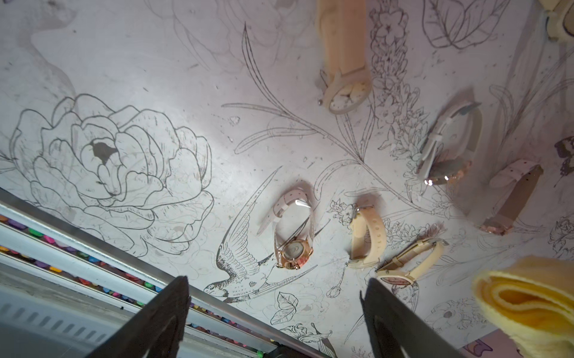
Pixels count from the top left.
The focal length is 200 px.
Q1. For this image, determine the depth of the cream strap at (x=367, y=220). Use m. Leave out the unit.
A1. 0.178

Q2. Does the ray from the fingers go within 0.04 m of the cream strap at (x=367, y=220)? Answer yes or no.
A2. No.

